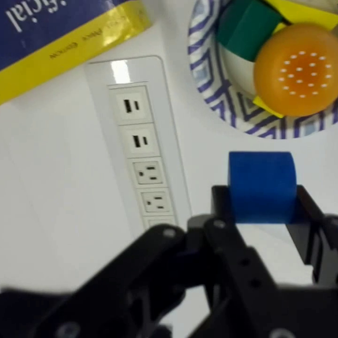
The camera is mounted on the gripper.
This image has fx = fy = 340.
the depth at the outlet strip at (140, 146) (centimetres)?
35.8

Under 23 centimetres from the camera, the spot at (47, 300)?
nope

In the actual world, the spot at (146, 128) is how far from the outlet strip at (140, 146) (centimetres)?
2.1

